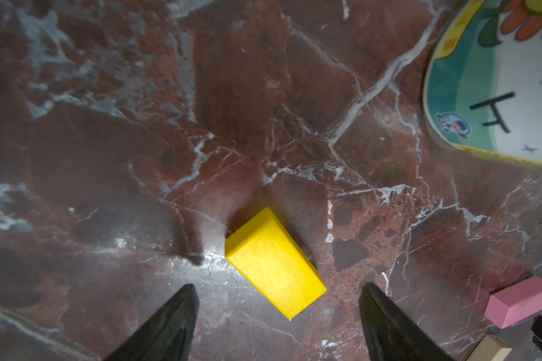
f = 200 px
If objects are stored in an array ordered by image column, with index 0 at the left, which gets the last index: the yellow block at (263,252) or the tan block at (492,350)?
the tan block

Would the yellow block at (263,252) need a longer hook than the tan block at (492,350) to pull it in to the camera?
no

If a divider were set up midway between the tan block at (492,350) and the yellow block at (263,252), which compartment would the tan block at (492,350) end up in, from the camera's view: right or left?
right

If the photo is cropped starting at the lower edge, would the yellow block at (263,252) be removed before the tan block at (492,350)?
no

